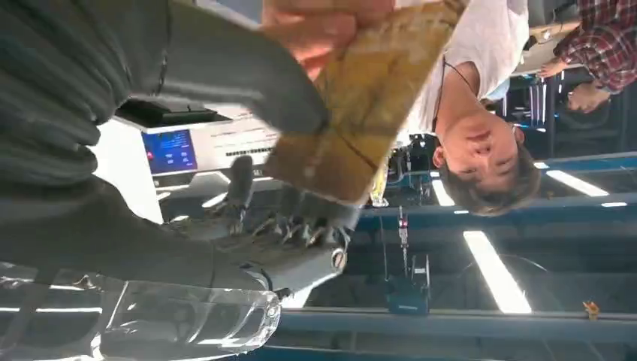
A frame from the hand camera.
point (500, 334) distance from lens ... 2.16m
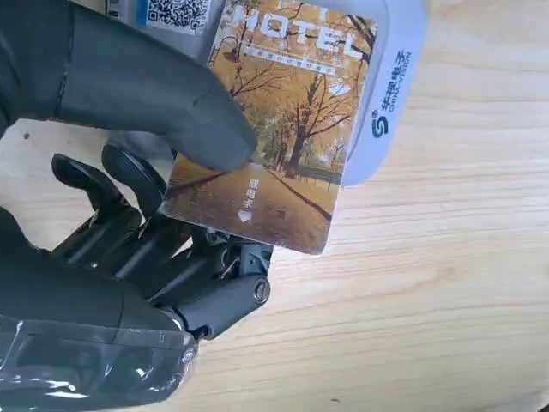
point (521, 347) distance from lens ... 0.31m
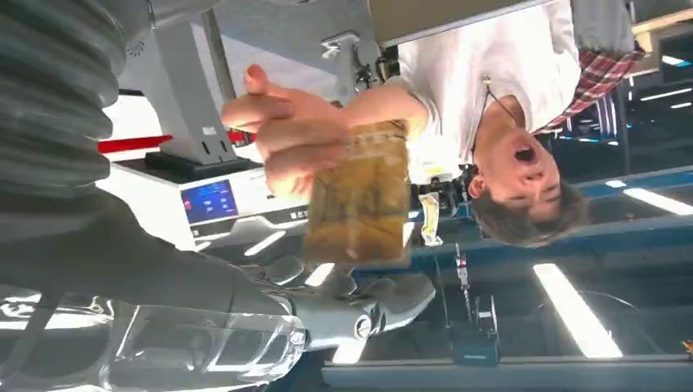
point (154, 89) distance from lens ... 1.22m
